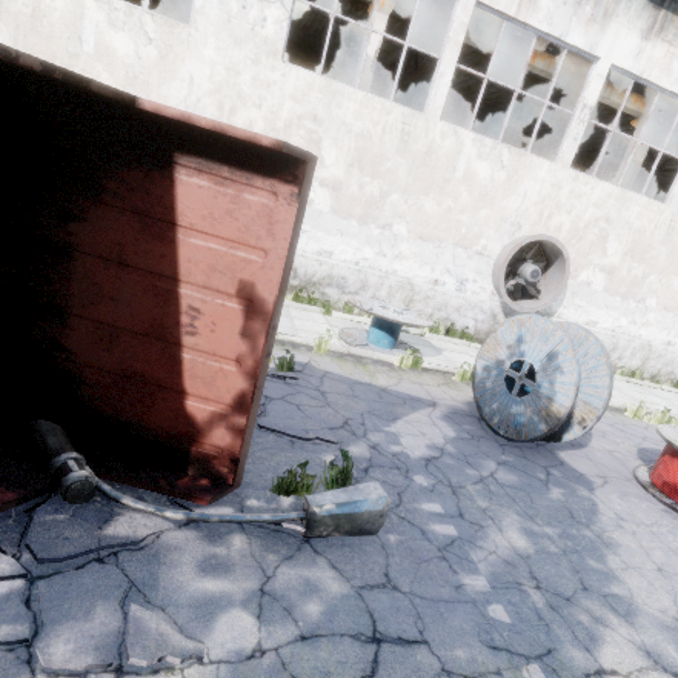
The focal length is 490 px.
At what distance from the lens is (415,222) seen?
13697mm

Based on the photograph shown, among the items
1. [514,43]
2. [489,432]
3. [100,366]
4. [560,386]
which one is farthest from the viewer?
[514,43]

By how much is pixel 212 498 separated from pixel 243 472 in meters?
0.42

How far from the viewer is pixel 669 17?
43.8ft

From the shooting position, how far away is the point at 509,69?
22.9 metres

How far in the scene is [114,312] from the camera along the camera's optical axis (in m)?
4.29

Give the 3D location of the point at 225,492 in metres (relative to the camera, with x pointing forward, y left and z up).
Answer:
(4.54, 1.07, -1.46)

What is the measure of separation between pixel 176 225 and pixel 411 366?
7.40m

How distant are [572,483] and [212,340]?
5776mm

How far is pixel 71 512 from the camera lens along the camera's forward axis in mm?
3829

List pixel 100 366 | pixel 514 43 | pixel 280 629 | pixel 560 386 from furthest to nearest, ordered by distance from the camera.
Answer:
pixel 514 43 > pixel 560 386 > pixel 100 366 > pixel 280 629

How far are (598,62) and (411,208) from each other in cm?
606

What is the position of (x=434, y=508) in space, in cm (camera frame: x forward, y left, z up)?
(543, -109, -194)

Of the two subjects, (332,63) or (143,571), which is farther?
(332,63)

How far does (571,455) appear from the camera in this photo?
26.8 ft

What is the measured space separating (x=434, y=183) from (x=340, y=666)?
12.3 metres

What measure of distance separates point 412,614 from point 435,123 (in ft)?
39.8

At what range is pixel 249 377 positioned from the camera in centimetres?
435

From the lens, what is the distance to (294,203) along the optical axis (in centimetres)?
398

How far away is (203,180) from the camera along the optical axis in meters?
3.98

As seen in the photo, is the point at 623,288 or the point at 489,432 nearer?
the point at 489,432

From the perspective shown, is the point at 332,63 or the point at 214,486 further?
the point at 332,63

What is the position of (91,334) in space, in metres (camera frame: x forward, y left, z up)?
(4.36, 2.15, 0.02)
